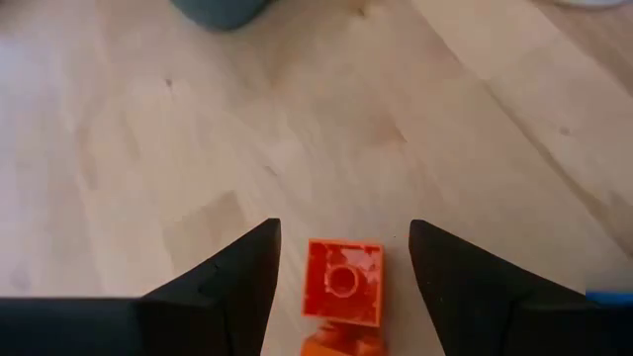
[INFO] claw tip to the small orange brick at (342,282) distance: 0.029 m
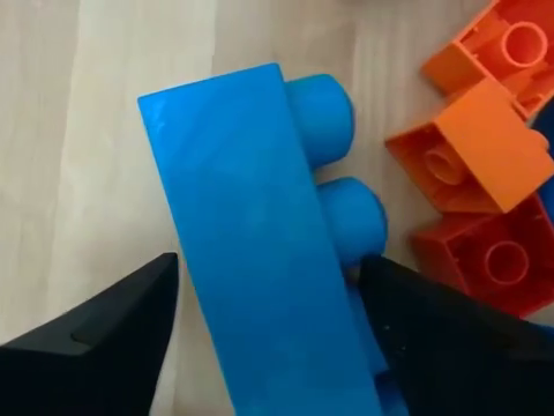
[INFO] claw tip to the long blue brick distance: 0.029 m
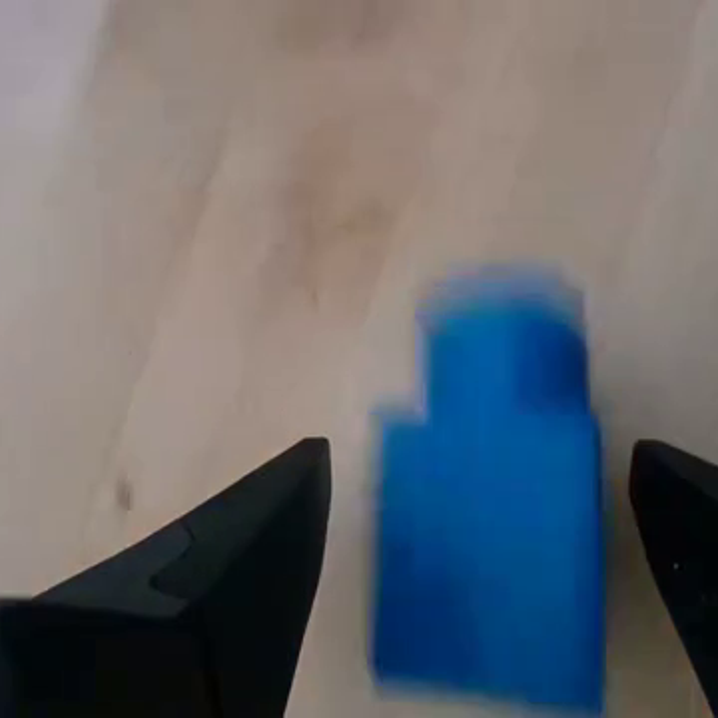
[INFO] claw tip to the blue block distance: 0.015 m
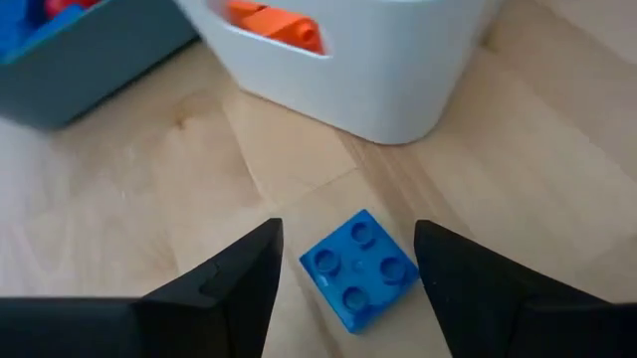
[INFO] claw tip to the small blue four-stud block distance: 0.016 m
